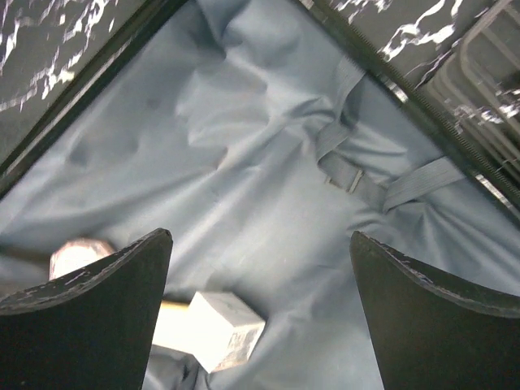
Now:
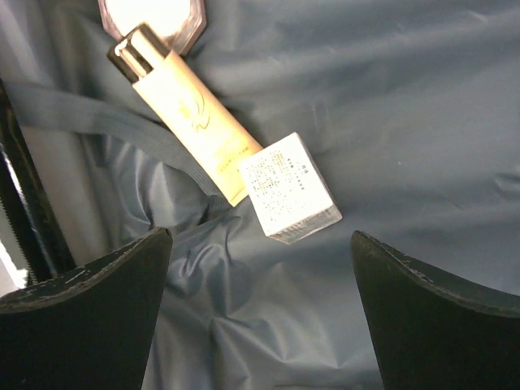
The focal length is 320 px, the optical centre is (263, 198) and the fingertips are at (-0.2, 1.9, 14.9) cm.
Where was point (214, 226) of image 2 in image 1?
[195, 378]
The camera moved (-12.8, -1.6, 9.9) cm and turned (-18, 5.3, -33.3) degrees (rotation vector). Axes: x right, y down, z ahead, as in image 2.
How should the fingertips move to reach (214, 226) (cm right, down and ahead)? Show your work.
Same point in image 1: (195, 378)
Lens distortion: small
Without the rotation = (195, 378) rotated by (18, -5.3, 33.3) degrees = (116, 203)
Disparity in x = 116 − 214 = -98 px
Pixels from centre = 116 − 263 = -147 px
Depth = (focal length × move right − pixels from centre × move ahead) / disparity = (320 × (-12.8) − (-147) × 9.9) / (-98) = (-4096 − (-1455.3)) / (-98) = -2640.7 / (-98) = 26.9 cm
Right of the camera = (x − centre x) × depth / focal length = (214 − 263) × 26.9 / 320 = -4.1 cm
Down from the camera = (y − centre y) × depth / focal length = (226 − 198) × 26.9 / 320 = 2.4 cm
From the fingertips = (right, down, depth) − fingertips = (-4.1, 2.4, 26.9) − (-0.2, 1.9, 14.9) = (-3.9, 0.5, 12.0) cm
Would closing now pinch that exact spot? no
